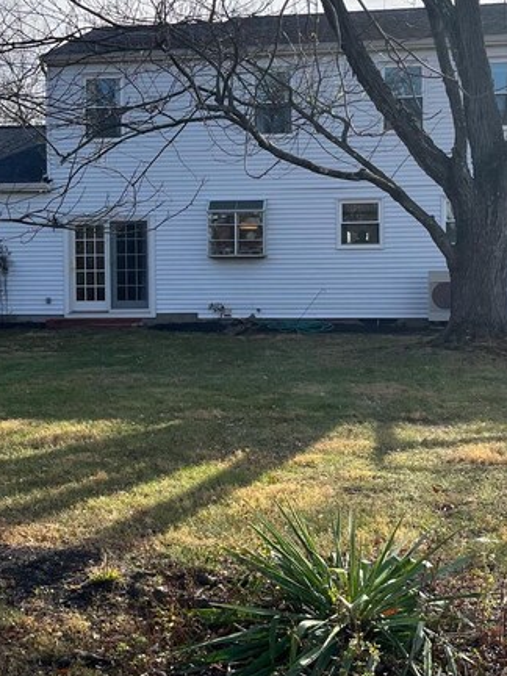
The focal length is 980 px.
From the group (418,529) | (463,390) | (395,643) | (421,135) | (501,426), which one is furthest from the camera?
(421,135)

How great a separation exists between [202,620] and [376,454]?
374 cm

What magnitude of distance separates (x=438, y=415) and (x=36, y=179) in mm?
14163

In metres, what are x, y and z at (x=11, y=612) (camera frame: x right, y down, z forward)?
(-1.01, 1.14, 4.17)

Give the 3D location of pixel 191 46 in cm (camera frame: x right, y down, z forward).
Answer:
(-33, -158, 523)

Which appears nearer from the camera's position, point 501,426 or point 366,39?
point 501,426

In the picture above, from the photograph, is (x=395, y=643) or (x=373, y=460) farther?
(x=373, y=460)

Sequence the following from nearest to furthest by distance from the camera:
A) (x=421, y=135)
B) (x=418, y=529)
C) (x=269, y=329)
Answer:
(x=418, y=529) → (x=421, y=135) → (x=269, y=329)

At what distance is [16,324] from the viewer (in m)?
21.4

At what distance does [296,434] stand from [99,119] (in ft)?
10.5

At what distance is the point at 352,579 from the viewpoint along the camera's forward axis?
3.58 meters

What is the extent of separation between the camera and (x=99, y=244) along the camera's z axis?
21.5 meters

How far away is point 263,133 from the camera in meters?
19.5

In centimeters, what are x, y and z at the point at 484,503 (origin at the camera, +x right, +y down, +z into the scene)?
(138, 98, 585)

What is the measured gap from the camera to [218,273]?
20.9 m

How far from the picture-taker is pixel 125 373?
44.0 feet

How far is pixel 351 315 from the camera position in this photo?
20.4m

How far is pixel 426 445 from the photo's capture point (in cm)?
784

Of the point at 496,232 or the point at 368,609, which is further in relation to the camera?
the point at 496,232

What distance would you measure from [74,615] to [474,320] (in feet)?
36.5

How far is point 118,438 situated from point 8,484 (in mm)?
1742

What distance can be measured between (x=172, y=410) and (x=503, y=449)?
3564 mm

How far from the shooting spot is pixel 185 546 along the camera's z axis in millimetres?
4984
